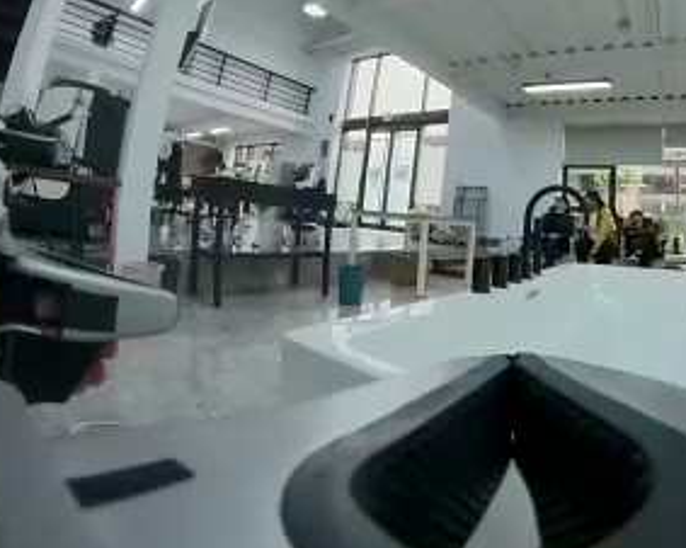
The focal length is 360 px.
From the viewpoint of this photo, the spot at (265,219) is 3.3m away.
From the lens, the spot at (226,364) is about 2.0m away.
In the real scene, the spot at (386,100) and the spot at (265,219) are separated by 3.7m, point to point.
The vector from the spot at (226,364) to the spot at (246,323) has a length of 0.7m.
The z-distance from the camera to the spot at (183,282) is 3.2m.
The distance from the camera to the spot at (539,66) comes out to 3.7m.
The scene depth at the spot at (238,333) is 2.4m.
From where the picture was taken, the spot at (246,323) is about 2.6m away.
